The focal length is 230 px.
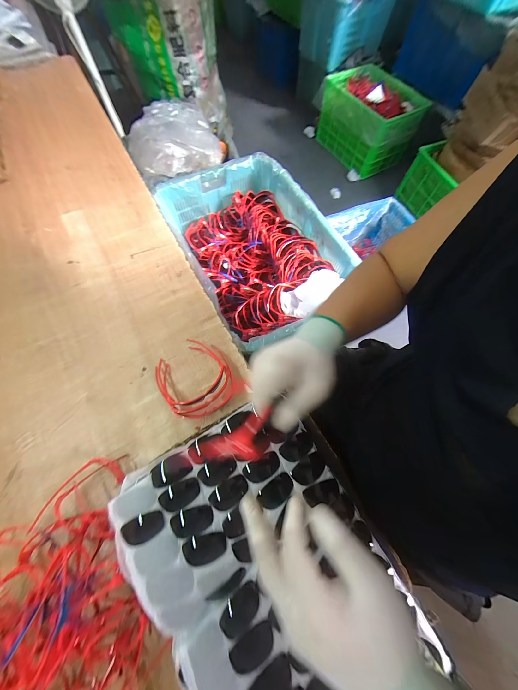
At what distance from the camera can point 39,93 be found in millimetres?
848

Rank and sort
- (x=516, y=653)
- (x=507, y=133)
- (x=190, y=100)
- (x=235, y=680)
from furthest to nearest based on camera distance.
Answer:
1. (x=190, y=100)
2. (x=507, y=133)
3. (x=516, y=653)
4. (x=235, y=680)

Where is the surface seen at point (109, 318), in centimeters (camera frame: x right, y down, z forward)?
(-35.7, -6.2, 55.3)

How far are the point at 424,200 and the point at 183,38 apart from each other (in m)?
1.736

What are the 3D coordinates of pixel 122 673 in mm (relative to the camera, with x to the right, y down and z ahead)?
(-192, 464, 327)

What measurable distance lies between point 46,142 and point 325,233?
951 millimetres

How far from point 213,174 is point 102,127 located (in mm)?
407

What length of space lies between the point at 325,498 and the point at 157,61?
2.122 metres

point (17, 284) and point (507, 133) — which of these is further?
point (507, 133)

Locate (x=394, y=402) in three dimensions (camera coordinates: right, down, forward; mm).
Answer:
(208, 88, 356)

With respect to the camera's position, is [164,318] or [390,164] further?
[390,164]

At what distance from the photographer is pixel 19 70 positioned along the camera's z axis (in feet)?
2.896

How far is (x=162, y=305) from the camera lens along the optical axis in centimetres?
57.3

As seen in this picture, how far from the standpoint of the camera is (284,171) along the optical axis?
0.820 metres

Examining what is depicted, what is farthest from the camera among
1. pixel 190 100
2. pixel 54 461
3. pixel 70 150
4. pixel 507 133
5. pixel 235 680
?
pixel 190 100

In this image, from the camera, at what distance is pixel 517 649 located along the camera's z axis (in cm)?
54.8

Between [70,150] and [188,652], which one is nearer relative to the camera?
[188,652]

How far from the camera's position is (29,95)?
0.845 metres

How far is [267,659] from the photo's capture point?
268mm

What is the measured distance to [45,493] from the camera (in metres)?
0.418

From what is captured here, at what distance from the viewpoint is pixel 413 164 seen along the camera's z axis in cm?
163.3

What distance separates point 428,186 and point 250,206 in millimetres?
1511

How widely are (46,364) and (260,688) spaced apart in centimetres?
63.8
